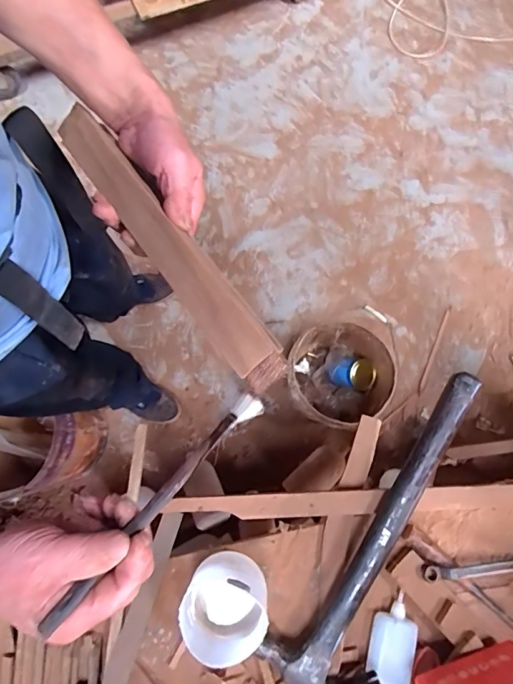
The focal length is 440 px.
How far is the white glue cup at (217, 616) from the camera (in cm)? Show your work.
Endpoints: (223, 551), (223, 668)
Real span: about 13.5 cm
Span in pixels = 668 - 551 = 117 px
Depth = focal length * real span / span in pixels = 440 * 13.5 / 117 = 50.8 cm
